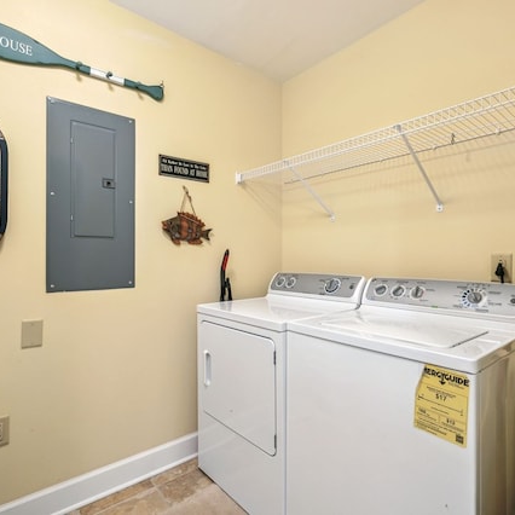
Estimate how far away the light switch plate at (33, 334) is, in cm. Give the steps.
Endpoints: (31, 320), (31, 348)
True size ≈ 13.1 cm
Size in the image = 348 − 320 = 28 px
Focal length ≈ 330 px
Distance = focal length × true size ÷ size in the image = 330 × 13.1 ÷ 28 = 154.4 cm
